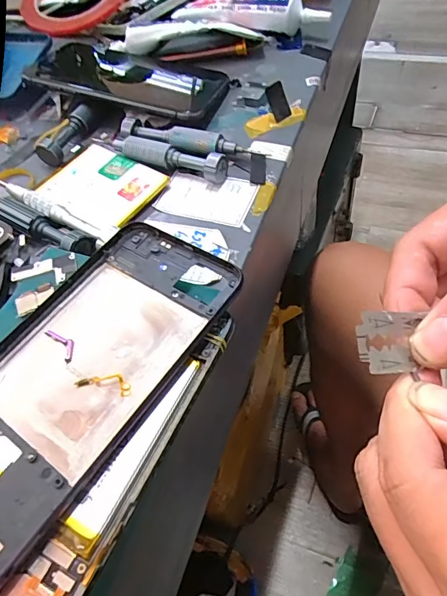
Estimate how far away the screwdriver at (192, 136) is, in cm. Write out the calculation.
Edges: (120, 130), (265, 154)
Physical size across the view ≈ 9.9 cm
Size in the image = √((265 - 120)² + (154 - 130)²) = 147 px
Focal length ≈ 430 px
Depth = focal length · physical size / size in the image = 430 · 9.9 / 147 = 29.0 cm
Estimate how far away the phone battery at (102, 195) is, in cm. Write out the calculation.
Edges: (36, 189), (168, 177)
Physical size across the view ≈ 8.6 cm
Size in the image = √((168 - 36)² + (189 - 177)²) = 133 px
Depth = focal length · physical size / size in the image = 430 · 8.6 / 133 = 27.8 cm
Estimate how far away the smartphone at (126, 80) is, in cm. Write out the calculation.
Edges: (42, 58), (222, 103)
Physical size across the view ≈ 14.6 cm
Size in the image = √((222 - 42)² + (103 - 58)²) = 186 px
Depth = focal length · physical size / size in the image = 430 · 14.6 / 186 = 33.8 cm
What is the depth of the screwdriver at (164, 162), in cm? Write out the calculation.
Edges: (112, 146), (227, 169)
Physical size across the view ≈ 7.9 cm
Size in the image = √((227 - 112)² + (169 - 146)²) = 117 px
Depth = focal length · physical size / size in the image = 430 · 7.9 / 117 = 29.0 cm
